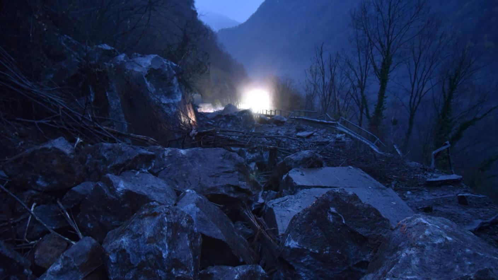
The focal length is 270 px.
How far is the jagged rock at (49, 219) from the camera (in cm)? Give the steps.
Opposite edges: (17, 230), (62, 213)
Actual span ≈ 36.3 cm
Apparent span = √((62 − 17)² + (230 − 213)²) = 48 px
Depth = focal length × actual span ÷ apparent span = 270 × 36.3 ÷ 48 = 204.2 cm
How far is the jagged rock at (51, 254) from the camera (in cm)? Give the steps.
Opposite edges: (62, 237), (33, 267)
Actual span ≈ 26.2 cm
Apparent span = √((62 − 33)² + (267 − 237)²) = 42 px
Depth = focal length × actual span ÷ apparent span = 270 × 26.2 ÷ 42 = 168.4 cm
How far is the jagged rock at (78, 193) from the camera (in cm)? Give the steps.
Opposite edges: (90, 181), (65, 208)
Actual span ≈ 29.9 cm
Apparent span = √((90 − 65)² + (208 − 181)²) = 37 px
Depth = focal length × actual span ÷ apparent span = 270 × 29.9 ÷ 37 = 218.2 cm
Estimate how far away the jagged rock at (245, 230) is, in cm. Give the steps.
Opposite edges: (236, 221), (253, 238)
Actual span ≈ 21.4 cm
Apparent span = √((253 − 236)² + (238 − 221)²) = 24 px
Depth = focal length × actual span ÷ apparent span = 270 × 21.4 ÷ 24 = 240.8 cm
